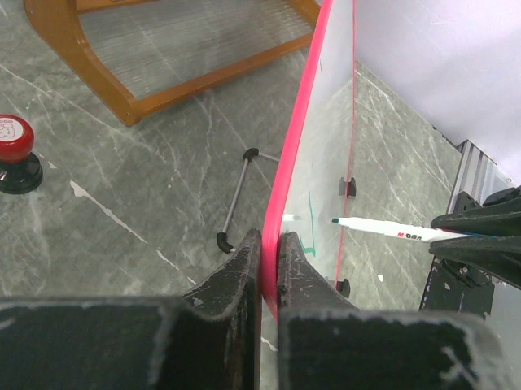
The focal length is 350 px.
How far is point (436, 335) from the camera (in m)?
0.03
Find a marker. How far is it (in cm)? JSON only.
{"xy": [426, 235], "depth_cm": 21.3}
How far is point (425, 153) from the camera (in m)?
0.70
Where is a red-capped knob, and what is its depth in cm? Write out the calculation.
Position in the image: (6, 134)
Endpoints: (6, 114), (6, 162)
Apparent size = 162 - 114 = 48 px
Actual size ≈ 3.9 cm
Depth = focal length * actual size / apparent size = 350 * 3.9 / 48 = 28.4 cm
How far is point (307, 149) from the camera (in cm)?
17.9
